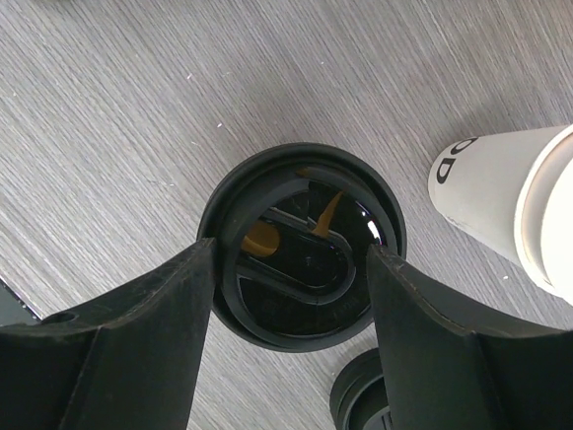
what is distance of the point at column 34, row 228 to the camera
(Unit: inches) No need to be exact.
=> 10 inches
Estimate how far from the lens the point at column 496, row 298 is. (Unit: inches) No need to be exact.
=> 12 inches
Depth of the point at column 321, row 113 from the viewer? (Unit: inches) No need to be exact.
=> 10 inches
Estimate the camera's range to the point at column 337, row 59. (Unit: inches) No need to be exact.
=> 10 inches
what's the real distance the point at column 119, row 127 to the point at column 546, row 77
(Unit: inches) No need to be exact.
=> 12 inches
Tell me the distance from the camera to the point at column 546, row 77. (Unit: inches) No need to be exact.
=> 11 inches
